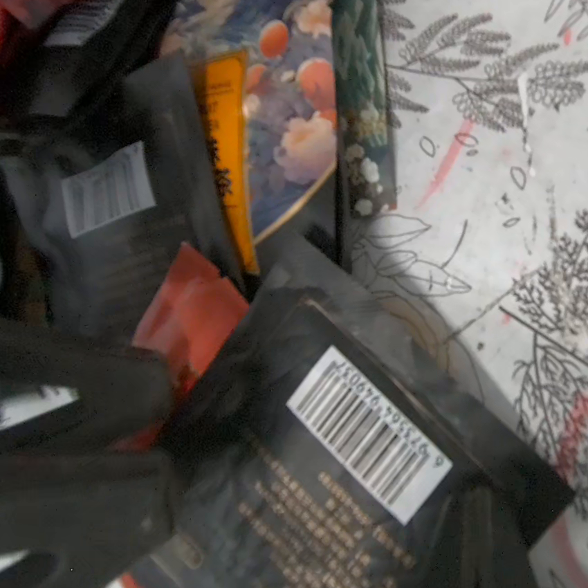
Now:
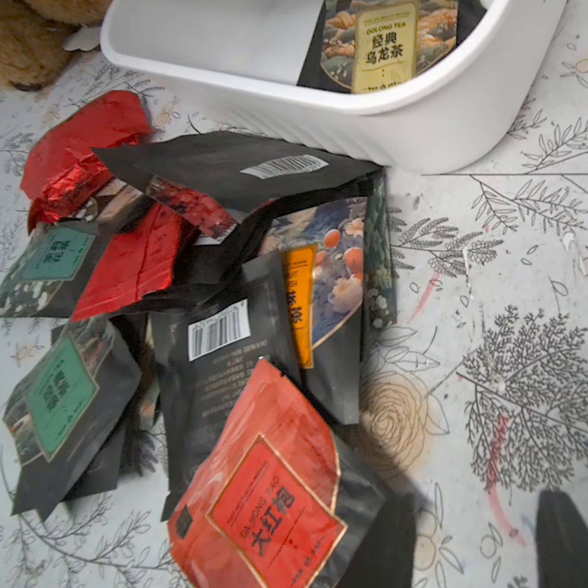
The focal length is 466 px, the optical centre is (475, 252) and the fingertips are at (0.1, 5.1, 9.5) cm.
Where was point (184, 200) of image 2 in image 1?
out of view
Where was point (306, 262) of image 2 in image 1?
[230, 85]
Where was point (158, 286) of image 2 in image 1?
out of view
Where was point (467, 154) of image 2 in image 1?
out of view
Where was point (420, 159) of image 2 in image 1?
out of view
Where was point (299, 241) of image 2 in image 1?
[217, 44]
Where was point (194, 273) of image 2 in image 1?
[36, 96]
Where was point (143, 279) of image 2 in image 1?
out of view
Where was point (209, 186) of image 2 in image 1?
out of view
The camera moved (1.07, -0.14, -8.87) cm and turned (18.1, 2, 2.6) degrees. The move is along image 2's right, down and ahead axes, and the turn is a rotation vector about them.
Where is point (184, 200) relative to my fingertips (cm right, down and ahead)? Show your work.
Match in image 1: out of view, so can't triangulate
Depth ≈ 20.2 cm
Right of the camera ≈ -12.6 cm
Down from the camera ≈ -2.1 cm
Offset = (right, down, depth) - fingertips = (-12.6, -2.1, 20.2) - (0.1, 5.1, 9.5) = (-12.7, -7.2, 10.7) cm
Between the fingers? no
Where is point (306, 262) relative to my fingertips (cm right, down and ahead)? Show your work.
Match in image 1: (230, 85)
Lens distortion: small
With the camera's turn undone = (230, 85) rotated by (-18.1, -2, -2.6) degrees = (219, 248)
Parallax in x = 219 - 306 = -87 px
Pixels from centre = 219 - 475 = -256 px
Depth = (focal length · move right - pixels from centre · move ahead) / parallax = (466 · 1.07 - (-256) · (-8.87)) / (-87) = (498.62 - 2270.72) / (-87) = -1772.1 / (-87) = 20.4 cm
Right of the camera = (x - centre x) · depth / focal length = (306 - 475) · 20.4 / 466 = -7.4 cm
Down from the camera = (y - centre y) · depth / focal length = (262 - 252) · 20.4 / 466 = 0.4 cm
Offset = (right, down, depth) - fingertips = (-7.4, 0.4, 20.4) - (0.1, 5.1, 9.5) = (-7.5, -4.7, 10.9) cm
Between the fingers? no
